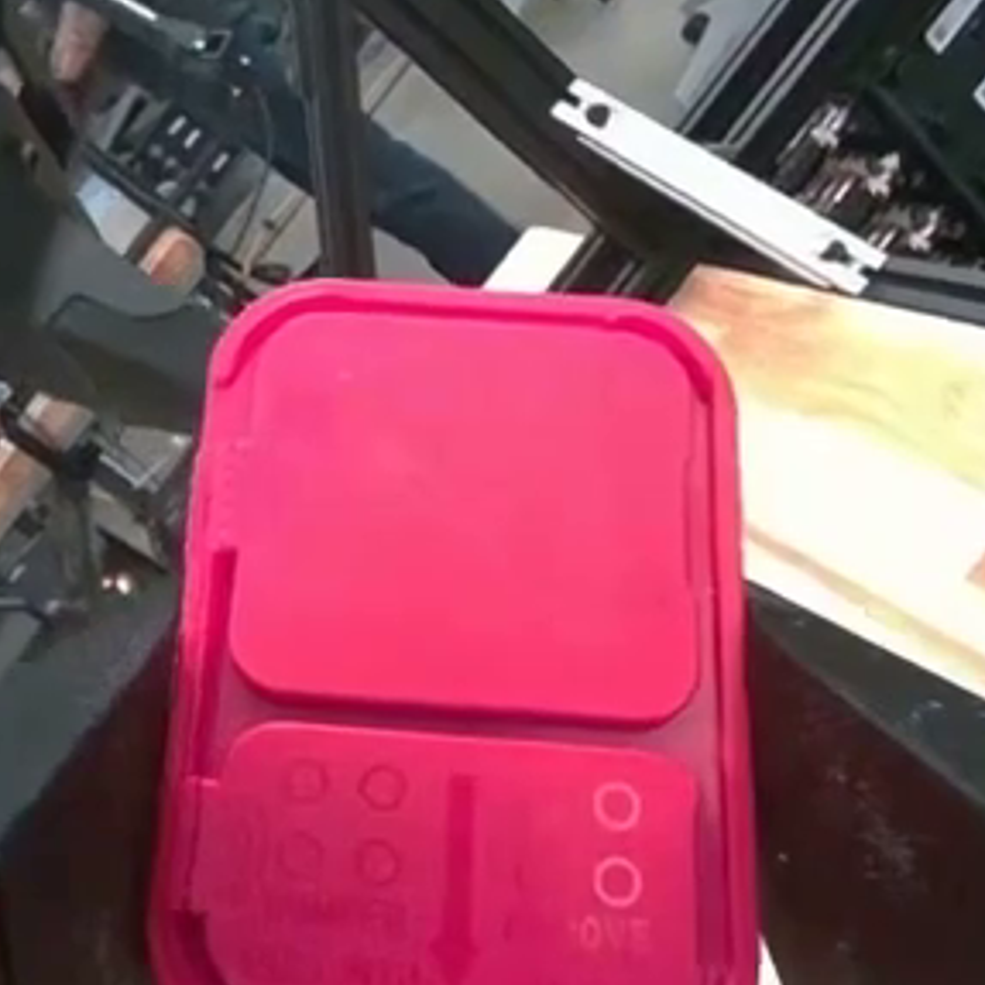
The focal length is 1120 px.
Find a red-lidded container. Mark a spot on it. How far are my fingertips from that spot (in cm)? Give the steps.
Where the fingertips would meet: pixel (453, 634), depth ~ 11.0 cm
Red-lidded container: pixel (454, 873), depth ~ 8.2 cm
Ahead = object depth - fingertip depth = 8.2 - 11.0 = -2.8 cm
Right of the fingertips ~ -0.2 cm
Down from the fingertips ~ 1.3 cm
Straight-line distance = sqrt(ahead**2 + right**2 + down**2) = sqrt((-2.8)**2 + (-0.2)**2 + 1.3**2) = 3.1 cm
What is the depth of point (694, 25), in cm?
256.3
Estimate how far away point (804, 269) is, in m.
0.455
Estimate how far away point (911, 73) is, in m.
0.528
